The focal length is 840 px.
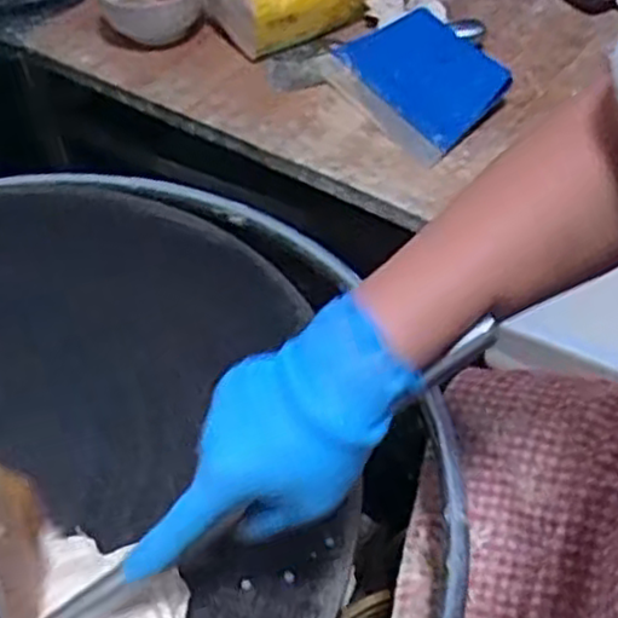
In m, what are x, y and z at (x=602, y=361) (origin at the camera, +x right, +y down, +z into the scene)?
(0.261, 0.047, 0.750)

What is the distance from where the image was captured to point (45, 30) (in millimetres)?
967

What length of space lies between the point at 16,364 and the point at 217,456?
0.900 ft

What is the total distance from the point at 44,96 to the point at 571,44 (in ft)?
2.303

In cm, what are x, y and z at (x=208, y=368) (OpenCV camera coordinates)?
(-7.6, 4.5, 63.2)

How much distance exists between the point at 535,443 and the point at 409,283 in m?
0.267

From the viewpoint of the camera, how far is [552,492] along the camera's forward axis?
0.604 metres

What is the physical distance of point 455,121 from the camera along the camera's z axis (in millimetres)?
791

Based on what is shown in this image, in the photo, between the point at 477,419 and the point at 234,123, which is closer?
the point at 477,419

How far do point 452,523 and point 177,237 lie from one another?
0.322m

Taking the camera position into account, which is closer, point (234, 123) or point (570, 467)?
point (570, 467)

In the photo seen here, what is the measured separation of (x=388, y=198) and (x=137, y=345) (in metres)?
0.257

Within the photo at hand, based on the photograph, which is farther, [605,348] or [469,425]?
[605,348]

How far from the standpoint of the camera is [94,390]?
2.040ft

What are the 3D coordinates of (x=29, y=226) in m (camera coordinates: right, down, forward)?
(-0.237, -0.069, 0.717)

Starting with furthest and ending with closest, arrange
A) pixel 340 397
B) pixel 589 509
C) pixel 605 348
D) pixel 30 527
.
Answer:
1. pixel 605 348
2. pixel 589 509
3. pixel 30 527
4. pixel 340 397

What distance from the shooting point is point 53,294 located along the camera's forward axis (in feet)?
2.196

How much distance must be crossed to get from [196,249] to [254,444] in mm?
308

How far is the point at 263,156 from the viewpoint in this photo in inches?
32.47

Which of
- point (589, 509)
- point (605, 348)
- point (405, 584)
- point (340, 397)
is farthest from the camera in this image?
point (605, 348)

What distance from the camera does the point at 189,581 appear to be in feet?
1.594

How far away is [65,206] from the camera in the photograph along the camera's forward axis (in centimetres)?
73.8

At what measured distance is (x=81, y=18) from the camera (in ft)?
3.188
